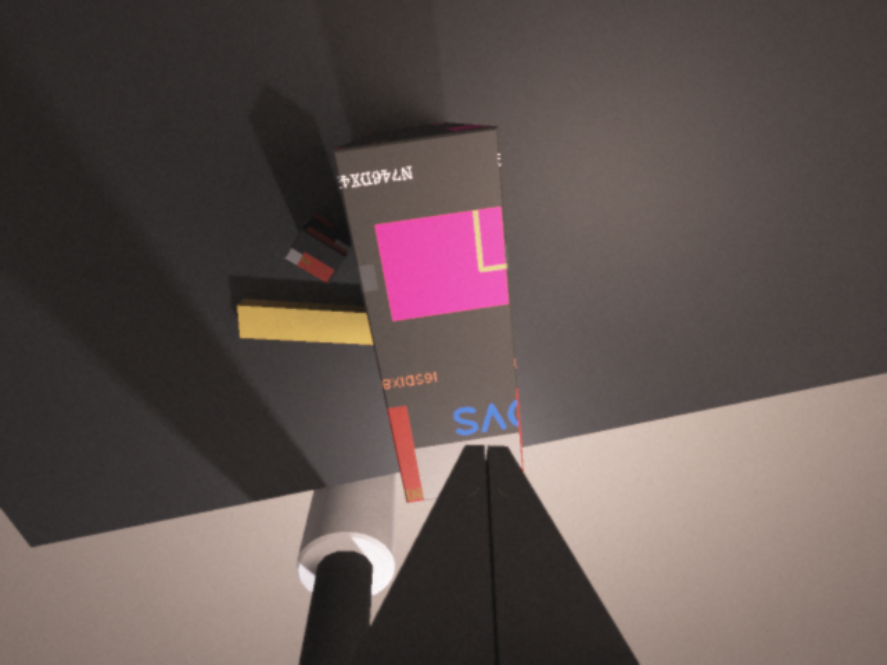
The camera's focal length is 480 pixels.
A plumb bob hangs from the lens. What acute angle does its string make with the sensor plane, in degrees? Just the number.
66
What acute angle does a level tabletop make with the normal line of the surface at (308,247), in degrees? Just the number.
90
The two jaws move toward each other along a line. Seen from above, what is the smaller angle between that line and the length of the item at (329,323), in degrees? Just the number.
4
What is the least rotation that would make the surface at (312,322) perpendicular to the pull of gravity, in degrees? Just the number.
0
